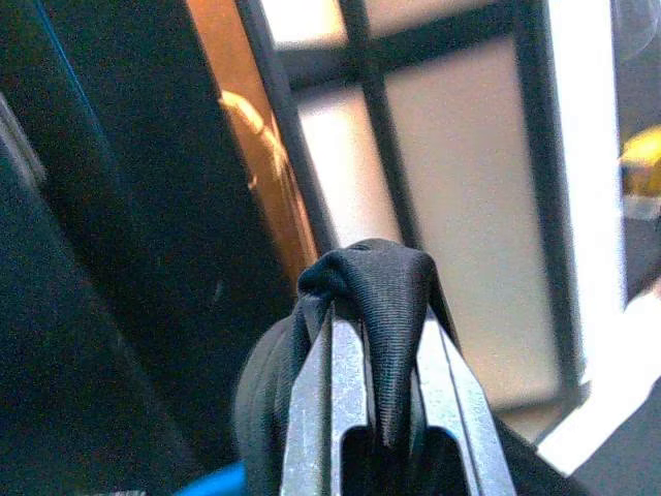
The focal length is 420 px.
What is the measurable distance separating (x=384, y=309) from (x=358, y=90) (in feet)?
2.504

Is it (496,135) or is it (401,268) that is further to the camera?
(496,135)

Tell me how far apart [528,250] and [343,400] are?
0.920 meters

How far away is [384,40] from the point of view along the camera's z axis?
0.779 metres

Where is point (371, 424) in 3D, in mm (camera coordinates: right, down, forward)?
(6, 29, 67)

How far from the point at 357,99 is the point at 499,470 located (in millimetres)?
776

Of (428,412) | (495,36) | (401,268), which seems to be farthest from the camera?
(495,36)

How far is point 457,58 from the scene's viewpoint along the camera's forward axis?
0.790m

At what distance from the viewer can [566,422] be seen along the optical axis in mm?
980

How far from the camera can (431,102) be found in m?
0.810

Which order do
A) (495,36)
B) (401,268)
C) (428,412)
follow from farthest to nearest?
(495,36) > (401,268) > (428,412)

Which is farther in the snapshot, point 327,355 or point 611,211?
point 611,211

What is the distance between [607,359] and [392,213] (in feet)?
2.179

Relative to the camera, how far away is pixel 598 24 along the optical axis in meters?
0.827

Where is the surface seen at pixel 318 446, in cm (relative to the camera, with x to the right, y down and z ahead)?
(-0.2, 3.1, 6.3)

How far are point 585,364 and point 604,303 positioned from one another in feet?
0.492

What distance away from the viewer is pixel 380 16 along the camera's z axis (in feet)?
2.521

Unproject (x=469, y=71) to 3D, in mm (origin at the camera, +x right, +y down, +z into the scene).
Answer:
(265, -327, 796)

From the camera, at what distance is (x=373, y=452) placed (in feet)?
0.221

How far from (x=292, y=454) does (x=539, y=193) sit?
0.923 metres

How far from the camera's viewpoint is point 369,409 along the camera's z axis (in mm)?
68

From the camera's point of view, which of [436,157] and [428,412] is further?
[436,157]

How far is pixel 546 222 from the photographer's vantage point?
0.881m
